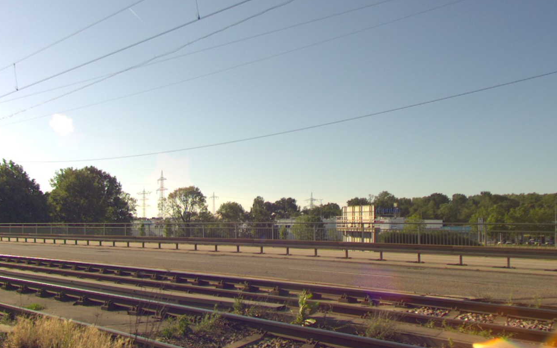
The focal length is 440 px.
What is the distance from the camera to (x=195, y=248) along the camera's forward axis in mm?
24623

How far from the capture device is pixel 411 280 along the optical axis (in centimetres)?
1135

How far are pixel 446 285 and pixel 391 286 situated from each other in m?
1.23

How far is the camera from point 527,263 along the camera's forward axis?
16176 millimetres

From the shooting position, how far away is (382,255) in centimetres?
1931

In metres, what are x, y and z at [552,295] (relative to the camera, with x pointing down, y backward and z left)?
(2.35, -9.44, -5.34)

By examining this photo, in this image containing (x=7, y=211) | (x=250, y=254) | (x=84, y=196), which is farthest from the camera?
(x=84, y=196)

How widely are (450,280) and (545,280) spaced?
8.48 ft

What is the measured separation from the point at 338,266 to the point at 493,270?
14.7ft

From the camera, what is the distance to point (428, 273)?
1319 centimetres

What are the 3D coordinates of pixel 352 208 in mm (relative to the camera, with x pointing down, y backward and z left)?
(3293, -43577, -6912)

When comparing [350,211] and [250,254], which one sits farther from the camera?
[350,211]

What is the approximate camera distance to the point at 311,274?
40.0 feet

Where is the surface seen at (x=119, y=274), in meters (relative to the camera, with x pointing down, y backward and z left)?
(2.55, -11.06, 4.15)

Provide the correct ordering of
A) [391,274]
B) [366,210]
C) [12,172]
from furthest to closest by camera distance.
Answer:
[12,172] > [366,210] > [391,274]

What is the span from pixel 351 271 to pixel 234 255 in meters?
7.36

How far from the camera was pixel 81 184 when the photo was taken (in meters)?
74.9

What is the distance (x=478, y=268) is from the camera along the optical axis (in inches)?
573

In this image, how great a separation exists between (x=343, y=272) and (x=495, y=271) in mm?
4649

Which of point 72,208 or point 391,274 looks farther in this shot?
point 72,208

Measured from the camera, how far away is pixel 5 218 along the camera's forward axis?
158 ft

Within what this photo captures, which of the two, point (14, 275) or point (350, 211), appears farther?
point (350, 211)

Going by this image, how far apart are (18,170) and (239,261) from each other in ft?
172
